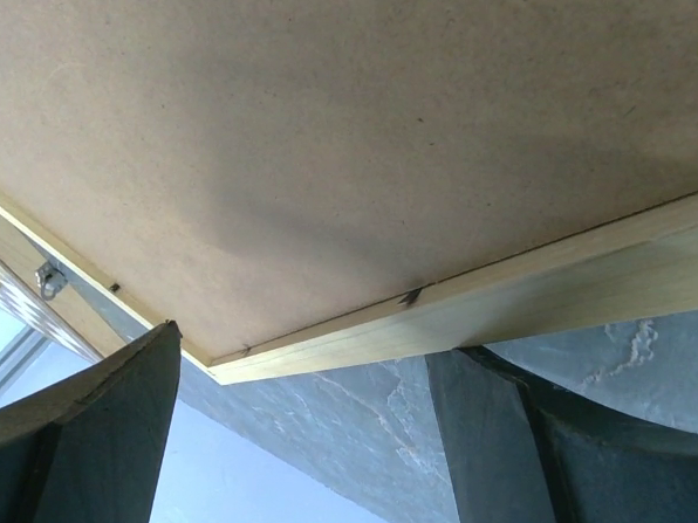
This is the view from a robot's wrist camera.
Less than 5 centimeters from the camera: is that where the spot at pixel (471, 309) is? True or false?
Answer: False.
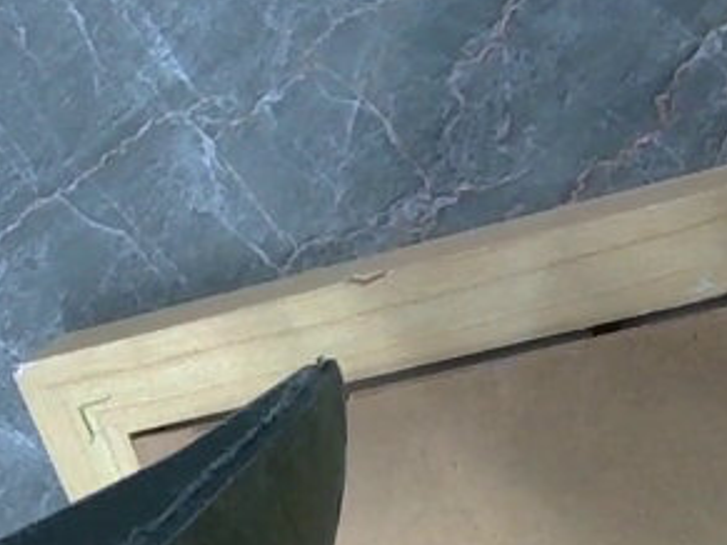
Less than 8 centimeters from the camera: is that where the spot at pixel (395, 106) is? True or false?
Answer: False.
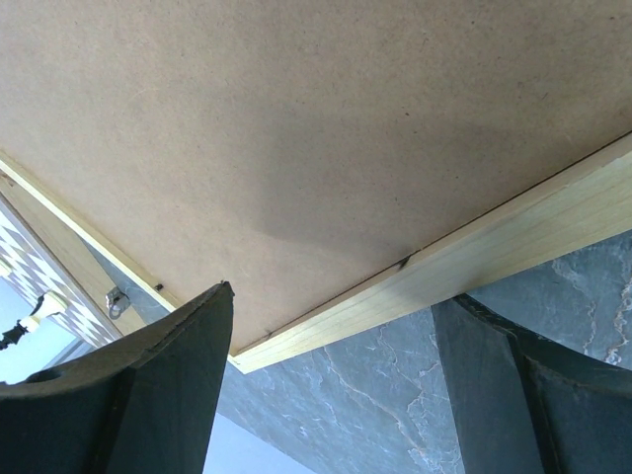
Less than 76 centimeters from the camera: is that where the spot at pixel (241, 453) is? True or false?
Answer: True.
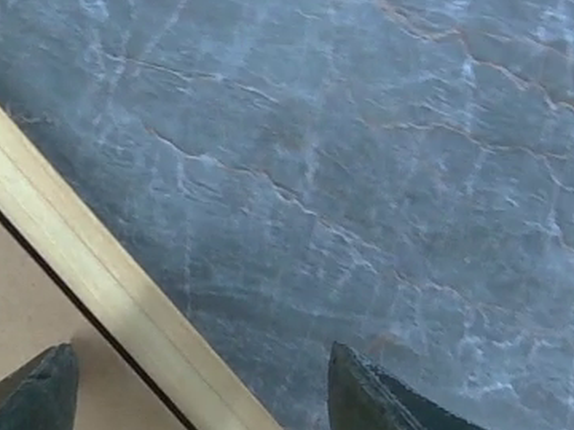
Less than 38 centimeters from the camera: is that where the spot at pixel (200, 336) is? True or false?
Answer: True.
